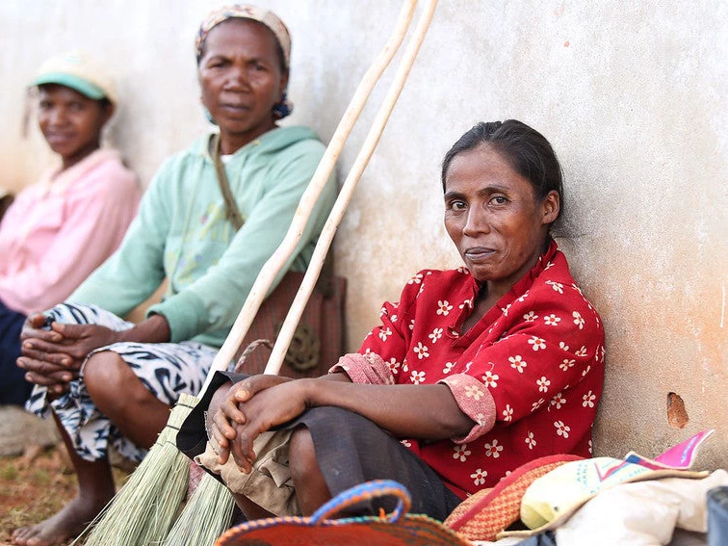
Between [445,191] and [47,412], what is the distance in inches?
68.5

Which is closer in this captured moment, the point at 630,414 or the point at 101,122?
the point at 630,414

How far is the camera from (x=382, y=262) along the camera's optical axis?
3396 millimetres

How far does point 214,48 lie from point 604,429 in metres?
2.09

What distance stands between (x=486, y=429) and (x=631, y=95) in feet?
2.95

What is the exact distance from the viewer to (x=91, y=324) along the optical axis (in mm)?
3317

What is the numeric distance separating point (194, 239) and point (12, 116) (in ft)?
9.14

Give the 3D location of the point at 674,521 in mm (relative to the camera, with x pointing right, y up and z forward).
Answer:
(544, -435, 1714)

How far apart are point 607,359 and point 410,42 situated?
1.12 metres

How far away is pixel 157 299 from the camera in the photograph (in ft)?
14.9

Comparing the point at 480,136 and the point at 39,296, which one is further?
the point at 39,296

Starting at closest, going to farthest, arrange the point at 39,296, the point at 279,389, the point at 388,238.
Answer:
the point at 279,389 < the point at 388,238 < the point at 39,296

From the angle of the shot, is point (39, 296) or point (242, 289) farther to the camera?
point (39, 296)

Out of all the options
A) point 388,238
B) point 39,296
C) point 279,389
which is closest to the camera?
point 279,389

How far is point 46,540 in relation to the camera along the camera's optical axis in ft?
10.4

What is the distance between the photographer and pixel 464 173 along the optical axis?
2404 millimetres

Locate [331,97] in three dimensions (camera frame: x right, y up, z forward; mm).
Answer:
(-126, 683, 3822)

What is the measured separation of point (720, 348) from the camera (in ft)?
6.87

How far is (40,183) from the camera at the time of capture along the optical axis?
190 inches

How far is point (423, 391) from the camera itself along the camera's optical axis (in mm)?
2106

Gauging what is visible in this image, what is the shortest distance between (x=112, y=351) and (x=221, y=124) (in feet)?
3.52

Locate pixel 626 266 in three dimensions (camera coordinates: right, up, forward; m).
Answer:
(0.64, 0.02, 2.38)

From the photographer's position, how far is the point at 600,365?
2.39 meters
